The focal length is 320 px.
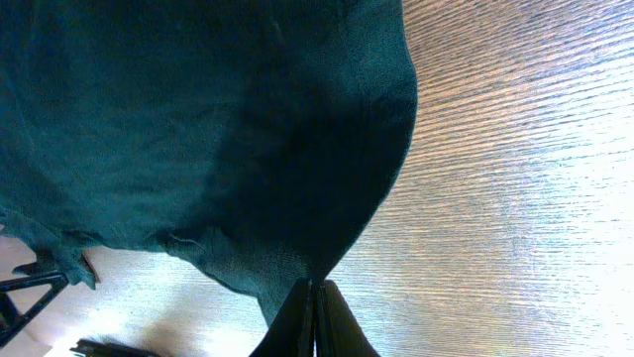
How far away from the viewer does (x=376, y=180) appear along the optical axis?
152 mm

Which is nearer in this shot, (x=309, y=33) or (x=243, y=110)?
(x=309, y=33)

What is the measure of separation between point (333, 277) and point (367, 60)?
0.133 metres

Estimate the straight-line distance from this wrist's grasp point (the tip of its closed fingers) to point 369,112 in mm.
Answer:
79

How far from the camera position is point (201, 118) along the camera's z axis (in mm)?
175

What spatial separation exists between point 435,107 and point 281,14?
0.071 meters

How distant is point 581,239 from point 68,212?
1.283ft

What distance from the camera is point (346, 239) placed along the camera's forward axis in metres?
0.177

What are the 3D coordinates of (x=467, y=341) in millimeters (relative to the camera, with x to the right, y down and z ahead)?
(88, 94, 183)

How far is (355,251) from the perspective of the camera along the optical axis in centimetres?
18.3

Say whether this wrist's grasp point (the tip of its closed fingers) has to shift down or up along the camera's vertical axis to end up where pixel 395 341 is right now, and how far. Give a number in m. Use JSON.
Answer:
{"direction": "down", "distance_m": 0.073}

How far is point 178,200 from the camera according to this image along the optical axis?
0.226m

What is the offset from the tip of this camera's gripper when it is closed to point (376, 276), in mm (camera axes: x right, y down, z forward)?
(37, 22, 91)

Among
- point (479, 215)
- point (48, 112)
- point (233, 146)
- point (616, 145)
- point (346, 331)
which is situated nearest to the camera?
point (346, 331)

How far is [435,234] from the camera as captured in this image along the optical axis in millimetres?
155

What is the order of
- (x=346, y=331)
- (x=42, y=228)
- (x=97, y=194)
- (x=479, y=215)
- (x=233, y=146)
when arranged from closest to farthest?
(x=346, y=331) < (x=479, y=215) < (x=233, y=146) < (x=97, y=194) < (x=42, y=228)

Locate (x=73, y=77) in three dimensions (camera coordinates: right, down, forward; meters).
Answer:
(-0.150, -0.062, 0.198)

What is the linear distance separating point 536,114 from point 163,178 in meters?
0.210

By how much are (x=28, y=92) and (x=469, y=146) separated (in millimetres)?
292

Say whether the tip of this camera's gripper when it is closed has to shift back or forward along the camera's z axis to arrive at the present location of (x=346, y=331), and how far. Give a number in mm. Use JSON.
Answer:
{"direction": "back", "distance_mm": 33}

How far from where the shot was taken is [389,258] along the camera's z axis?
0.175 m

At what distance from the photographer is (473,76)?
11.4 centimetres

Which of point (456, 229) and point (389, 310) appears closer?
point (456, 229)

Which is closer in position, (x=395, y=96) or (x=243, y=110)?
(x=395, y=96)

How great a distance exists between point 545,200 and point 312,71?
10.7 cm

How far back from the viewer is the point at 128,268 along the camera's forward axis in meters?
0.327

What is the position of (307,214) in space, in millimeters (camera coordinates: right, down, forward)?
(-4, 21, 181)
